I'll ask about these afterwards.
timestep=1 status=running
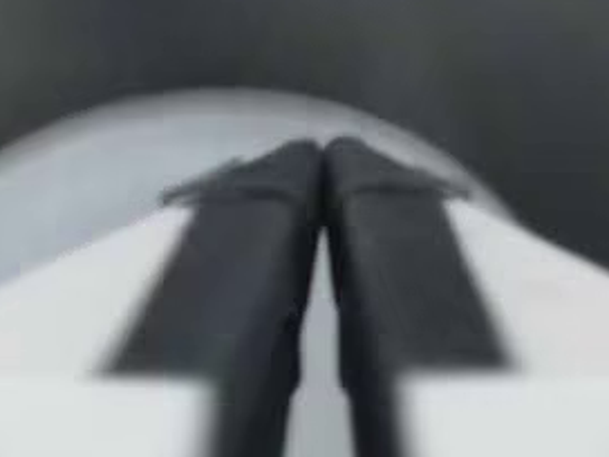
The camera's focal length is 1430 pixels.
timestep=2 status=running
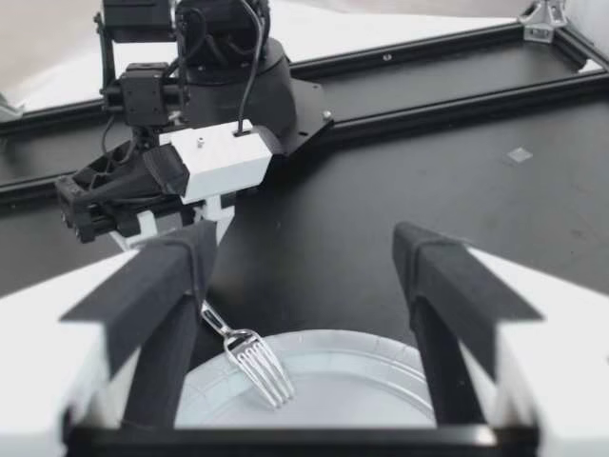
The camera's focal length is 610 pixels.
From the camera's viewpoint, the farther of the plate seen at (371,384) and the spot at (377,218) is the spot at (377,218).
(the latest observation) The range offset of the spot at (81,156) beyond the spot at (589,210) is 17.8 cm.
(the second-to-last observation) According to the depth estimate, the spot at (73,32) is 59.1 cm from the camera.
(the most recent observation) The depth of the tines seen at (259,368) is 43.2 cm.
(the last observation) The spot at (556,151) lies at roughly 60.6 cm from the camera.
